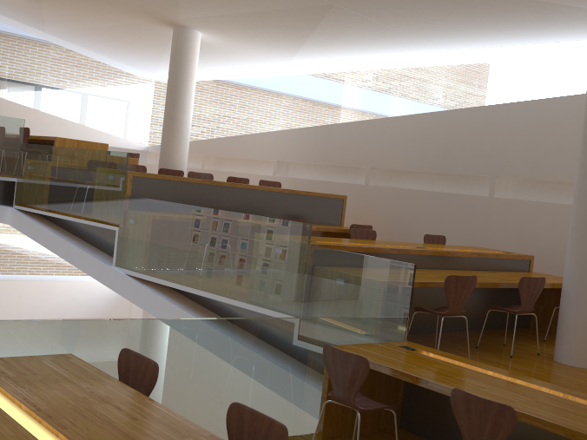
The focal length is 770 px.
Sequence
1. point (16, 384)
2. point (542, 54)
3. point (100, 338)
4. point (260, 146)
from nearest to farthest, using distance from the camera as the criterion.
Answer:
point (16, 384) < point (100, 338) < point (542, 54) < point (260, 146)

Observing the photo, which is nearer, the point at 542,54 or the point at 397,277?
the point at 397,277

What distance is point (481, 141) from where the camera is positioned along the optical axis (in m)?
9.52

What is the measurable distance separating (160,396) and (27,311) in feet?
37.5

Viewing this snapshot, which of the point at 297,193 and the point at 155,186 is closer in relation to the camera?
the point at 155,186

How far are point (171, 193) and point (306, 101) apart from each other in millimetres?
4423

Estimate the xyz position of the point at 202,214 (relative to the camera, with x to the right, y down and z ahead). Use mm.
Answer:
(-843, -49, 7217)

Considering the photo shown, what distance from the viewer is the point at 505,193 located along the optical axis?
9454 millimetres

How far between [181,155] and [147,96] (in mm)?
4943

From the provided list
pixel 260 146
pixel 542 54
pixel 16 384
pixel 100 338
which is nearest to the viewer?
pixel 16 384

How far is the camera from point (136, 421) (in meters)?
3.05

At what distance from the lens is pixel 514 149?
30.0ft

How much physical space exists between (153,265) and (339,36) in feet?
14.3

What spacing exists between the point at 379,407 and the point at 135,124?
504 inches

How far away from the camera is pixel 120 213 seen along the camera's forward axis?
8252mm

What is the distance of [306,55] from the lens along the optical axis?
11.8 metres

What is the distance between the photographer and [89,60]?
1544 centimetres

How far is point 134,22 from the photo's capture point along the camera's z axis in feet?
39.9

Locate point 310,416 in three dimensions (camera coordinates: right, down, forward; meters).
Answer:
(0.11, 1.27, 5.01)

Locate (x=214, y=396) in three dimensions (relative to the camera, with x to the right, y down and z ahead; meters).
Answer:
(-0.47, 1.04, 4.58)

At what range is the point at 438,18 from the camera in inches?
342

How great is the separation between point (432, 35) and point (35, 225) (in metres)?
5.40

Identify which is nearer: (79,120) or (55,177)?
(55,177)
